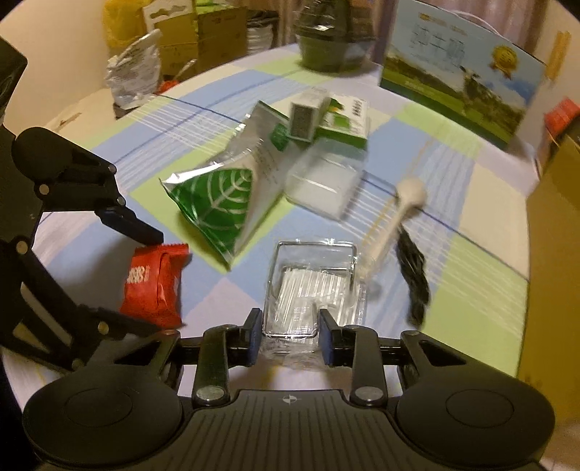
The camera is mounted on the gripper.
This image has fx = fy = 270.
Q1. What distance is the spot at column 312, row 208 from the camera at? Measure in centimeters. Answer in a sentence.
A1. The distance between the lens and the spot at column 312, row 208 is 24.4 centimeters.

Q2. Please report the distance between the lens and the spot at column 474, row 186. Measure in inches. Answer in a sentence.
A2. In this image, the depth of the spot at column 474, row 186 is roughly 11.3 inches.

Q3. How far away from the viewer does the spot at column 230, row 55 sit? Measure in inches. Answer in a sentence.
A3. The camera sees the spot at column 230, row 55 at a depth of 41.5 inches.

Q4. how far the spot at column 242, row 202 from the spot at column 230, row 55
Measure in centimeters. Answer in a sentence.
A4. Measured in 3D, the distance from the spot at column 242, row 202 to the spot at column 230, row 55 is 127.2 centimeters.

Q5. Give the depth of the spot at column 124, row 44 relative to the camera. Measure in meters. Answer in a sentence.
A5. Along the camera's viewing axis, the spot at column 124, row 44 is 0.916 meters out.

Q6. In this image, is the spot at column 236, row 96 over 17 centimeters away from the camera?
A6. Yes

